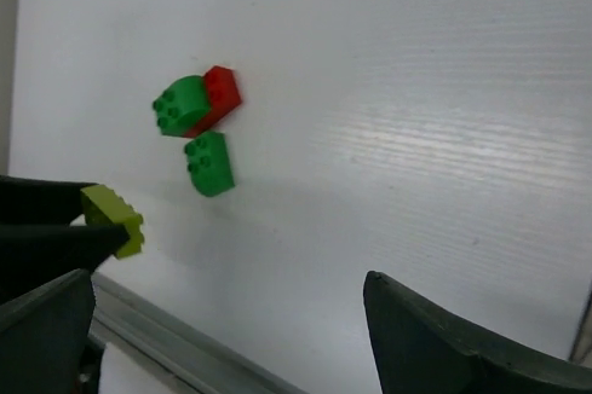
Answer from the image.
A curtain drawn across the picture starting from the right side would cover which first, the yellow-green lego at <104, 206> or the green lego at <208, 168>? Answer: the green lego
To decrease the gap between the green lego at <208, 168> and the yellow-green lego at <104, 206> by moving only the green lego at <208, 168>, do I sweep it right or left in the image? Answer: left
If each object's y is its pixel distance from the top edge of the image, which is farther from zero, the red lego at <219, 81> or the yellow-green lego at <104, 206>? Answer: the yellow-green lego
